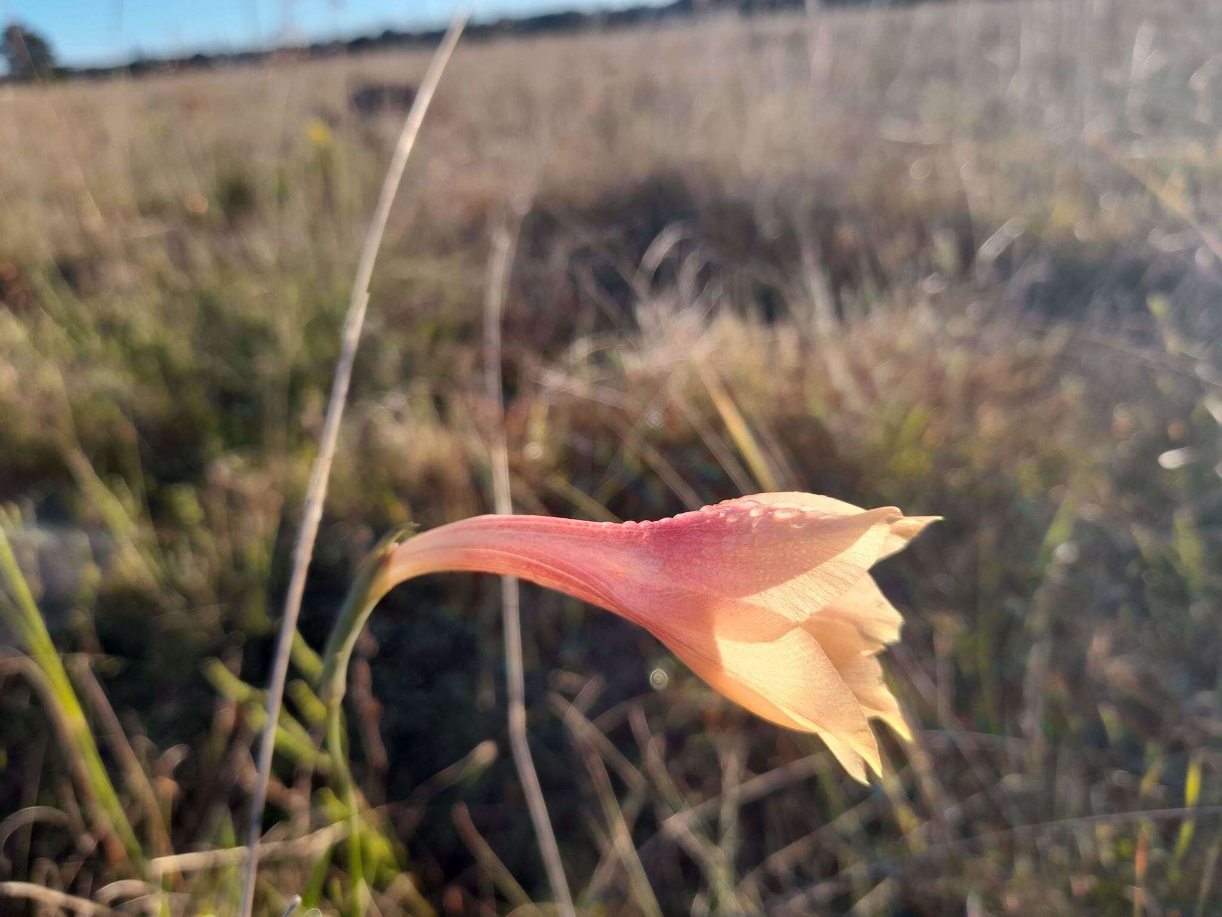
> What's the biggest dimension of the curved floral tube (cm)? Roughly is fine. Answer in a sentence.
The length of the curved floral tube is about 7 cm.
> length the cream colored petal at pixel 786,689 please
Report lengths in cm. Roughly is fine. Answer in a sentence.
The span of the cream colored petal at pixel 786,689 along its longest direction is 3 cm.
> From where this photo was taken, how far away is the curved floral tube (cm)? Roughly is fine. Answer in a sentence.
Along the camera's viewing axis, the curved floral tube is 12 cm out.
